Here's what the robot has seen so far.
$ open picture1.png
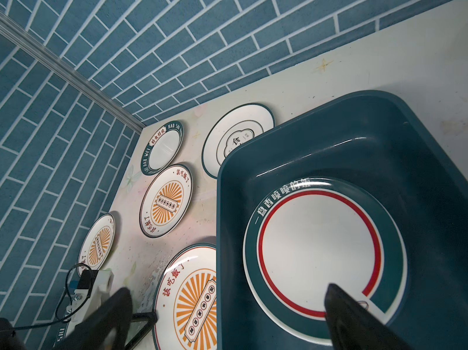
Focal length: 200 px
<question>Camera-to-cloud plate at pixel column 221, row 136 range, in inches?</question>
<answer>It's roughly 18.8 in from the lens.</answer>
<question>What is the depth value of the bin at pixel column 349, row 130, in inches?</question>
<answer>I'd estimate 11.6 in.</answer>
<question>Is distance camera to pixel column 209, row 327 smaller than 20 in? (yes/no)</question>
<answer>yes</answer>
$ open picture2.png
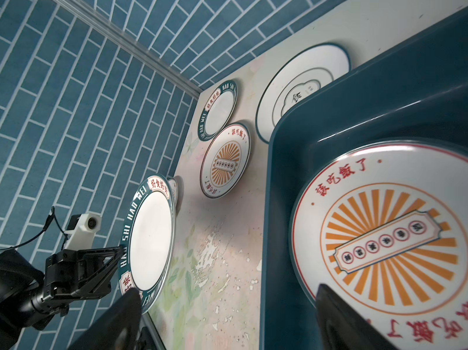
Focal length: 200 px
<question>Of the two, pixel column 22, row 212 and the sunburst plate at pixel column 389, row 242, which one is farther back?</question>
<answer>Pixel column 22, row 212, it's more distant.</answer>
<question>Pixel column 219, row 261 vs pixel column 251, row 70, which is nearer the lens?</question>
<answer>Pixel column 219, row 261 is the nearer one.</answer>
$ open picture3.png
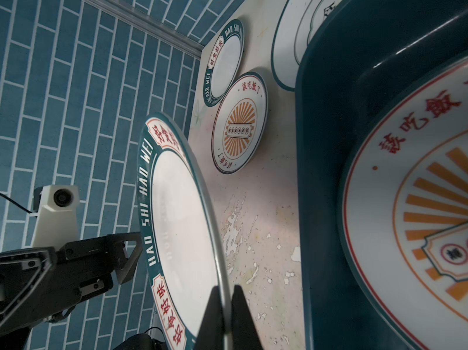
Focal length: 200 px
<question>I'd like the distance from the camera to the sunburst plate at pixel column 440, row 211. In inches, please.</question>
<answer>The depth is 5.2 in.</answer>
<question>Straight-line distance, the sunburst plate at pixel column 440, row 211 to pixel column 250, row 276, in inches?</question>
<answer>Estimated: 9.6 in.</answer>
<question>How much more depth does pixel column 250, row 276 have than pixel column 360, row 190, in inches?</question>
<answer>Approximately 5.7 in.</answer>
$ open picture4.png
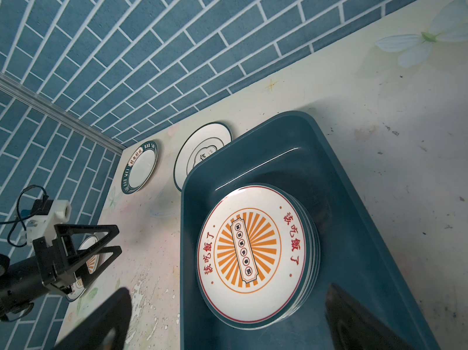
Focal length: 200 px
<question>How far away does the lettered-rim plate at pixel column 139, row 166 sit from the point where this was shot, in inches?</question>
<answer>Maybe 25.7 in.</answer>
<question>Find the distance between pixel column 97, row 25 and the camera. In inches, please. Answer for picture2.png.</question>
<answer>About 23.8 in from the camera.</answer>
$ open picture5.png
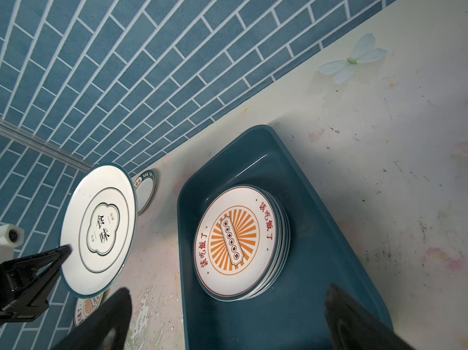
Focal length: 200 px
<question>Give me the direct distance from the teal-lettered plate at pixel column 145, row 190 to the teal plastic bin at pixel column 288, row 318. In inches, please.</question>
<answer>It comes to 23.6 in.</answer>
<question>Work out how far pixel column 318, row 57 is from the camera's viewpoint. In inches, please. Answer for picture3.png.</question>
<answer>It's about 7.3 in away.</answer>
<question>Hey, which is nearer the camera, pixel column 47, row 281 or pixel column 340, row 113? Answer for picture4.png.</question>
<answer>It's pixel column 47, row 281.</answer>
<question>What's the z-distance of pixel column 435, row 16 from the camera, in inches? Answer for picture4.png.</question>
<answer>12.9 in from the camera.</answer>
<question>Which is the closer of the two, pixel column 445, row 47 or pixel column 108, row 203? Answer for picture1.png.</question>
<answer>Pixel column 445, row 47 is closest.</answer>
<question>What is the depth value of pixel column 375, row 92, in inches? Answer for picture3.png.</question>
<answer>Estimated at 7.7 in.</answer>
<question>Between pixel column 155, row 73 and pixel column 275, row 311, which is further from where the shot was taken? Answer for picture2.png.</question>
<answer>I think pixel column 155, row 73.</answer>
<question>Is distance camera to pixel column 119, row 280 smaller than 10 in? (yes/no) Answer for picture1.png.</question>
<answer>no</answer>
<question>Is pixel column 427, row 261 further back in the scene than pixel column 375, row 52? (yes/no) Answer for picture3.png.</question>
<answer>no</answer>
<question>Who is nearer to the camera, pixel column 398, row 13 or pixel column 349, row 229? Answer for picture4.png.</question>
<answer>Pixel column 349, row 229, by the look of it.</answer>
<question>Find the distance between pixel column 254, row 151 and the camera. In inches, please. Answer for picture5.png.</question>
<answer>Around 16.5 in.</answer>
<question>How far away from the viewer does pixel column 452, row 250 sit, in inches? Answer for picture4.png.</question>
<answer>About 8.2 in from the camera.</answer>
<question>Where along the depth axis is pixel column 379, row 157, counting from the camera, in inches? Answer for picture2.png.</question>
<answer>About 8.3 in.</answer>
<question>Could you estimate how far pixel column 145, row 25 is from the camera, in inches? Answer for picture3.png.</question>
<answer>The depth is 24.0 in.</answer>
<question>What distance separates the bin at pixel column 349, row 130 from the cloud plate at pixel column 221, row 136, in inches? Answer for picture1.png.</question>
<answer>~10.5 in</answer>
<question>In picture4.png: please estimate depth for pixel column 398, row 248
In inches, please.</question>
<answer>Roughly 9.1 in from the viewpoint.</answer>
